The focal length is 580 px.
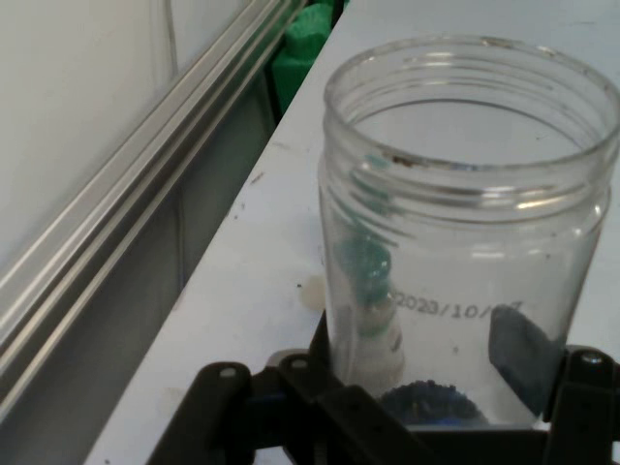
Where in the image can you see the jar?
[465, 232]

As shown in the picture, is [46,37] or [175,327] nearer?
[175,327]

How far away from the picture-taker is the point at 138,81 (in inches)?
28.66

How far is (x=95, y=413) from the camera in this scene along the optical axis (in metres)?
0.708

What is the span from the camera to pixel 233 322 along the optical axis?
1.394 feet

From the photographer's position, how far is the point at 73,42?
62.1cm

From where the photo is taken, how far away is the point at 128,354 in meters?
0.762

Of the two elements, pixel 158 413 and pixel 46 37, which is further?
pixel 46 37

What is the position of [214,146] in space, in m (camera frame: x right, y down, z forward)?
(-0.146, -0.133, 0.899)

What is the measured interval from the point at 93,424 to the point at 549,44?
68.4cm

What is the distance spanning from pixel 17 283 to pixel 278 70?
59.7 cm

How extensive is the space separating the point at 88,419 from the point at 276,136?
1.322 ft

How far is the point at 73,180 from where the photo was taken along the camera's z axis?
0.627 m

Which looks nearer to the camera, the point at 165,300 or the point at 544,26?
the point at 544,26

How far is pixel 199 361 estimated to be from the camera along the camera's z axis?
403mm

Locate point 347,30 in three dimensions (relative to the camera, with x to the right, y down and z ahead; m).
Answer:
(0.049, -0.263, 0.763)

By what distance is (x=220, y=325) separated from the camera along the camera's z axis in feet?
1.393

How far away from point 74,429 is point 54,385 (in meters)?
0.086
